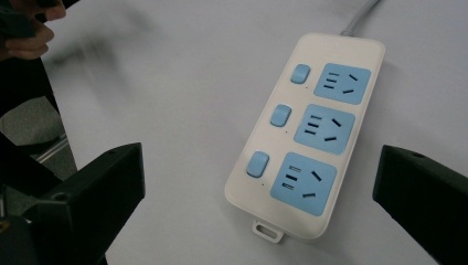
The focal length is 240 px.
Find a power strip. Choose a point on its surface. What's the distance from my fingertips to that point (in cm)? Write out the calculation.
Where the fingertips would meet: at (252, 146), depth ≈ 11.2 cm
Power strip: at (285, 180), depth ≈ 15.8 cm
Ahead = object depth - fingertip depth = 15.8 - 11.2 = 4.6 cm
Right of the fingertips ≈ 2.5 cm
Down from the fingertips ≈ 2.5 cm
Total distance = sqrt(ahead^2 + right^2 + down^2) = sqrt(4.6^2 + 2.5^2 + 2.5^2) = 5.8 cm
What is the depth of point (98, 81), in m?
0.320
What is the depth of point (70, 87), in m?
0.332
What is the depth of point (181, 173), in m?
0.216
